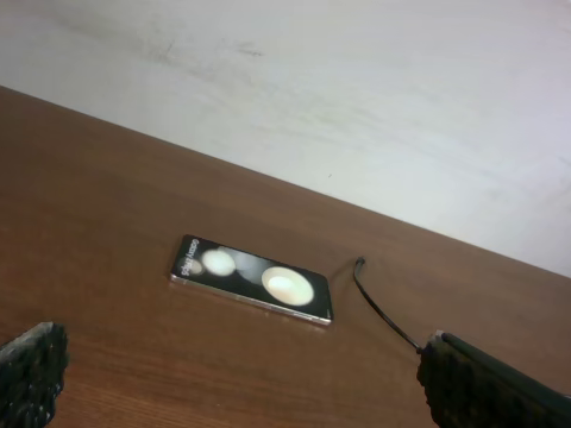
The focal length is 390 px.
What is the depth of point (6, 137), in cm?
47.6
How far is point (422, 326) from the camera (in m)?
0.426
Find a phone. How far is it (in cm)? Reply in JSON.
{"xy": [265, 283], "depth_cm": 39.2}
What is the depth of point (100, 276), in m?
0.335
